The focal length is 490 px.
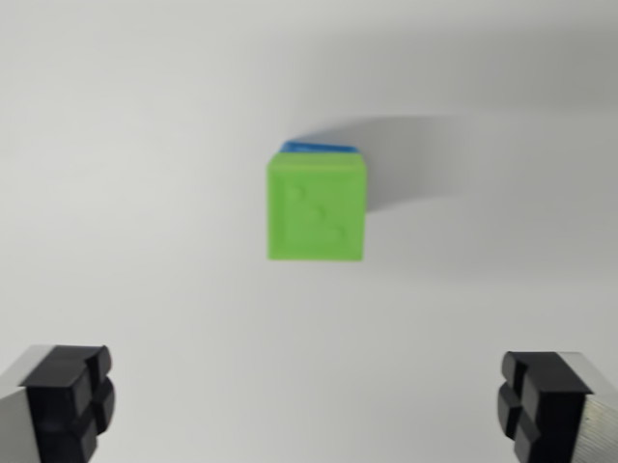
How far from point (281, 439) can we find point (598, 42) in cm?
39.5

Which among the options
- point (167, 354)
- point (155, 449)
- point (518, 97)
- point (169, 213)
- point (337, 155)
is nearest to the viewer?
point (337, 155)

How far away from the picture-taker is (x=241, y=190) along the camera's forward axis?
0.37 metres

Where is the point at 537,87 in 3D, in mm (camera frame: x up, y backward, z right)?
(102, -344, 154)

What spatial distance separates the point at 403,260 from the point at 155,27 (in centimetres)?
24.4

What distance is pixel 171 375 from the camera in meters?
0.41

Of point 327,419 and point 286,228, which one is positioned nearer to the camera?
point 286,228

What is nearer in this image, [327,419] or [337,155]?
[337,155]

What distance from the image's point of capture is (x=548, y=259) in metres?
0.38

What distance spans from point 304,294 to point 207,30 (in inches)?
8.14

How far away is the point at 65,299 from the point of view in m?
0.40

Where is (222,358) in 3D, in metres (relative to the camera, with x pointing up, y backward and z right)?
(-0.105, -0.410, -0.078)

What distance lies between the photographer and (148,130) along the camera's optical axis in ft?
1.17

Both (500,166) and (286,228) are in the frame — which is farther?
(500,166)

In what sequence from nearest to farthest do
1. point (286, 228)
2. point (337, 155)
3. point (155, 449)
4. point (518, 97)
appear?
point (286, 228), point (337, 155), point (518, 97), point (155, 449)

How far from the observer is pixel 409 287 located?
389mm

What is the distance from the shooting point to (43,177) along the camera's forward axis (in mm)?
368

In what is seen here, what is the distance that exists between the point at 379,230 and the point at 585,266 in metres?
0.16

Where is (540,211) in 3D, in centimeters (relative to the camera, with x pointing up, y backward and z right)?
(1.6, -36.9, 16.8)

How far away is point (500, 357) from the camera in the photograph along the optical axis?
1.328 ft

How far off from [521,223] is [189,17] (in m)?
0.28

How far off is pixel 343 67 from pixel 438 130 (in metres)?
0.08

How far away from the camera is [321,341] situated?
1.325 feet
